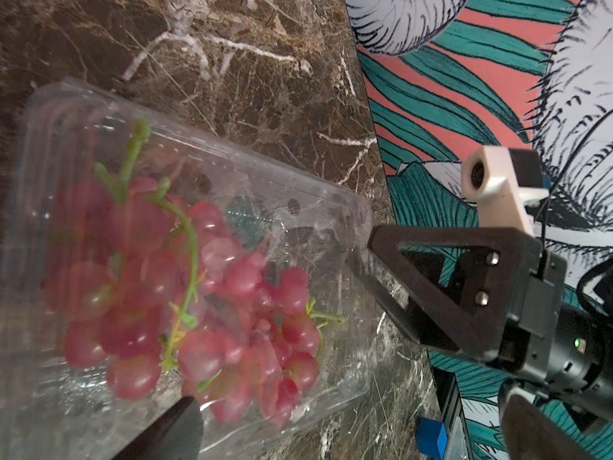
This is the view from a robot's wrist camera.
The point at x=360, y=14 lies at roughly 0.422 metres from the camera.
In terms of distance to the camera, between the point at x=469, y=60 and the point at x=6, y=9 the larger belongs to the point at x=469, y=60.
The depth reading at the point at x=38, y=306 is 0.146 metres.
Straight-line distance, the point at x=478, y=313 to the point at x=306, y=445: 0.187 metres.
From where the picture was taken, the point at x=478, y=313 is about 0.135 metres away.
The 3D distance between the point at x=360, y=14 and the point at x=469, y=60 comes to 0.161 metres.
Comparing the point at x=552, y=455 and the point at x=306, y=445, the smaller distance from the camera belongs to the point at x=552, y=455.
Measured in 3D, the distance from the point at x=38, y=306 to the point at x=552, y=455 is 0.188 metres.
